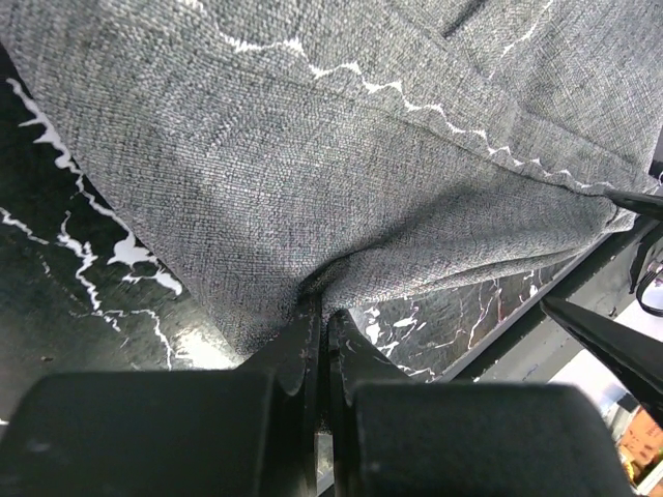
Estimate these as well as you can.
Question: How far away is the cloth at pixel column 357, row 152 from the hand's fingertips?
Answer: 55 mm.

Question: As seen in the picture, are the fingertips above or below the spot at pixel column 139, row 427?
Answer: Above.

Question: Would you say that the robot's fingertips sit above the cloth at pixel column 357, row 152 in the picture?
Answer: No.

